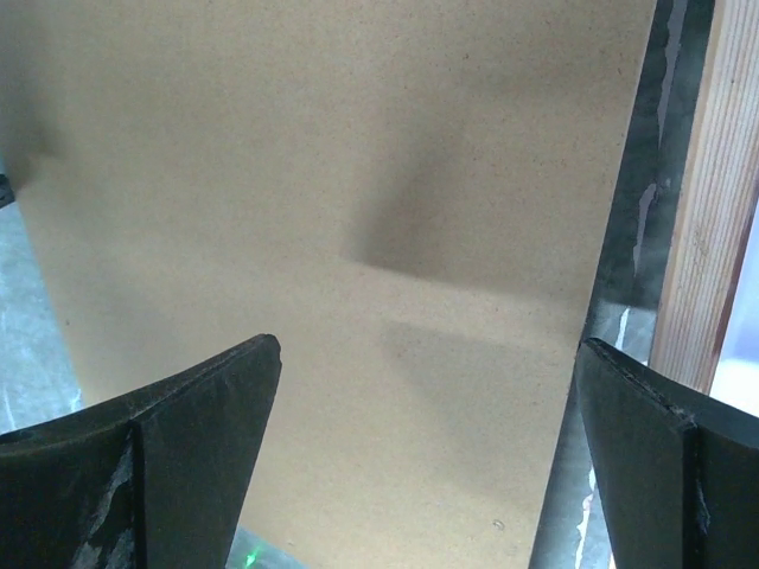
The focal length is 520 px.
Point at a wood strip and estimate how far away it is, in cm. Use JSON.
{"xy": [756, 26], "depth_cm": 11.4}
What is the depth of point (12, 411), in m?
0.41
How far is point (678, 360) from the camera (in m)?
0.15
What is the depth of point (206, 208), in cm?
21.6
